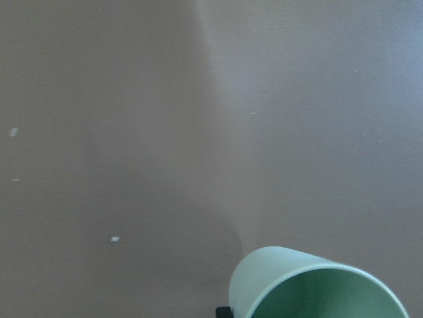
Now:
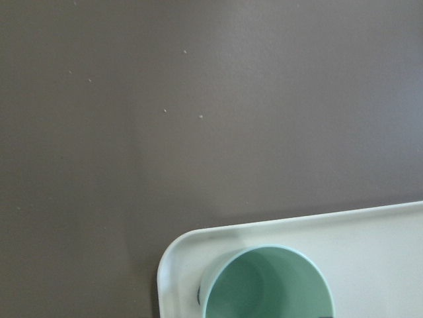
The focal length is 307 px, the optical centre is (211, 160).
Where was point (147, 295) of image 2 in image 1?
out of view
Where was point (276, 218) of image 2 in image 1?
out of view
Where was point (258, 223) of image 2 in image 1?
out of view
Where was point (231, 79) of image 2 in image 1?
out of view
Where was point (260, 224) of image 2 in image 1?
out of view
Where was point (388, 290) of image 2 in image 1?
out of view
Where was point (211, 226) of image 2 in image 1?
out of view
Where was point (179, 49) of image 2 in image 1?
out of view
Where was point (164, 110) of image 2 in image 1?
out of view
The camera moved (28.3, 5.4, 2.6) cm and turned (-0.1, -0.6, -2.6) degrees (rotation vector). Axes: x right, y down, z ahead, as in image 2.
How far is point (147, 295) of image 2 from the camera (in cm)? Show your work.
Match in image 1: out of view, so can't triangulate
Depth by eye ≈ 23.6 cm
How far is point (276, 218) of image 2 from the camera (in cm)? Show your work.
Match in image 1: out of view, so can't triangulate
Depth by eye ≈ 26.5 cm
